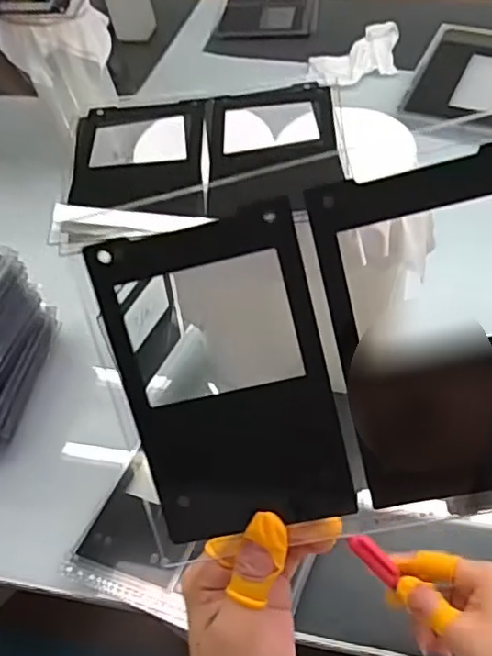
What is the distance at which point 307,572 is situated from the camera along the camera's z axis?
467 millimetres

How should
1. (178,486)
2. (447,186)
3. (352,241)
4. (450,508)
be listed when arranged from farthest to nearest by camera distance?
(450,508), (352,241), (178,486), (447,186)

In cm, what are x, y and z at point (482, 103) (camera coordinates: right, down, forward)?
(33.1, -30.4, 84.4)

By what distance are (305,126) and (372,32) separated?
1.999 feet

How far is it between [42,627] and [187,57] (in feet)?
3.522

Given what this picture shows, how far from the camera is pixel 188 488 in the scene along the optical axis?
0.275 metres

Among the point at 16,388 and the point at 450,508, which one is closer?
the point at 450,508

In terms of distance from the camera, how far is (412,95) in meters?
0.885

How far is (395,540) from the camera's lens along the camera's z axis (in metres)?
0.526

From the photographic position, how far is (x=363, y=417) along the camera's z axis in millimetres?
252

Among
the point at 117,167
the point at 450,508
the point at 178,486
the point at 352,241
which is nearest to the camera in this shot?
the point at 178,486

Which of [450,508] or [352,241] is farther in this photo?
[450,508]

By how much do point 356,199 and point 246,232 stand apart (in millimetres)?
46

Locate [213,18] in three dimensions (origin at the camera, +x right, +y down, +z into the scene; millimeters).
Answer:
(-43, -513, 1139)

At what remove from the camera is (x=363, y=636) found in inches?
19.61

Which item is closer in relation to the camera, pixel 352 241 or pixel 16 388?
pixel 352 241

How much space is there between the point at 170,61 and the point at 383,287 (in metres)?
0.790

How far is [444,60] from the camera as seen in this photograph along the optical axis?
925mm

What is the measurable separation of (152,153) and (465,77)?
0.611m

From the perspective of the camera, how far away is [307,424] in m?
0.255

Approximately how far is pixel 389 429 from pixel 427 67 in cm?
81.9

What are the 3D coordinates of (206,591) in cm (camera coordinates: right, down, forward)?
(-1.9, 12.5, 26.9)

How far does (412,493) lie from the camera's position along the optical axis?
0.818ft
